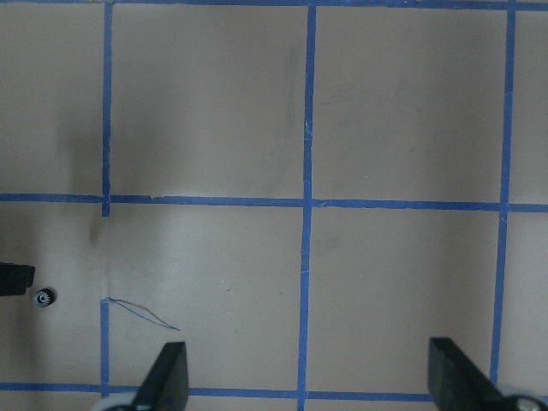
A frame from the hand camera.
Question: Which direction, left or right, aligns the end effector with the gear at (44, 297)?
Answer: With the gripper as reference, the gear at (44, 297) sits to the left.

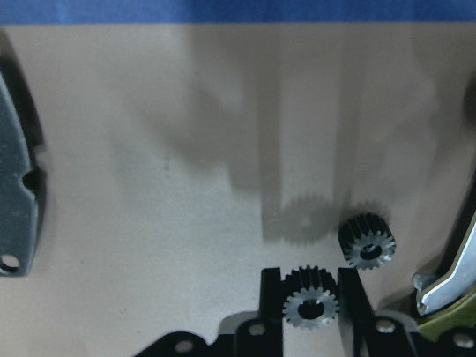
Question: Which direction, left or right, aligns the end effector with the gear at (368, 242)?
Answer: With the gripper as reference, the gear at (368, 242) sits to the right.

